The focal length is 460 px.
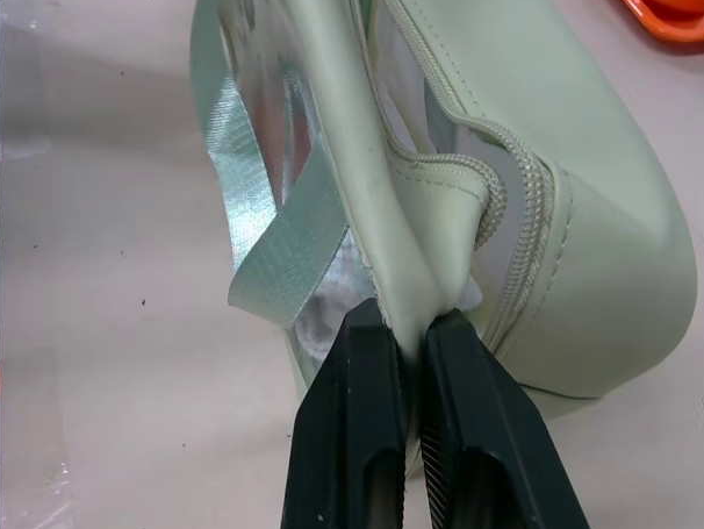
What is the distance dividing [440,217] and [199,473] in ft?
0.563

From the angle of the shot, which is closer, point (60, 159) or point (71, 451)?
point (71, 451)

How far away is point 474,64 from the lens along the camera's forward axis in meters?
0.113

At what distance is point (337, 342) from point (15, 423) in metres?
0.207

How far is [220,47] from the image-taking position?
19.8cm

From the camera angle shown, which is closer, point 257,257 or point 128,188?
point 257,257

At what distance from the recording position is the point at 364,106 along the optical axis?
0.083 meters

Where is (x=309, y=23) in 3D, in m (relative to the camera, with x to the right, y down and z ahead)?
(-0.008, -0.044, 0.083)

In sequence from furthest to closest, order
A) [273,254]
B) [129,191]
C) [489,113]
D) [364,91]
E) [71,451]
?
[129,191] → [71,451] → [273,254] → [489,113] → [364,91]

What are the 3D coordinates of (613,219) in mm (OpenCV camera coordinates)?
(56, -10, 97)

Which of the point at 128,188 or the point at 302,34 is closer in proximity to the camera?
the point at 302,34

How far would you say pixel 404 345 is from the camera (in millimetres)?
75

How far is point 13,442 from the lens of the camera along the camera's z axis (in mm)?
201

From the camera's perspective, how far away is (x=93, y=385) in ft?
0.704

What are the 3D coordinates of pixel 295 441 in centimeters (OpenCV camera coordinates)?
(-0.8, 2.4, 6.2)

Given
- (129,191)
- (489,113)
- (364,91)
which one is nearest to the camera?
(364,91)

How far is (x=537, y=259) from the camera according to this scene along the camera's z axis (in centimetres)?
9.1

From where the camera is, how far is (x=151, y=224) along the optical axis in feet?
0.842

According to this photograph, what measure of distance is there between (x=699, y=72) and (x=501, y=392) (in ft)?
1.315

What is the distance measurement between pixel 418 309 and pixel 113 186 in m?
0.252

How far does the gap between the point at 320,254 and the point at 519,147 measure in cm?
6.1

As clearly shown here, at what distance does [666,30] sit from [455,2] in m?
0.341

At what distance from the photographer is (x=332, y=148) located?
0.082 meters
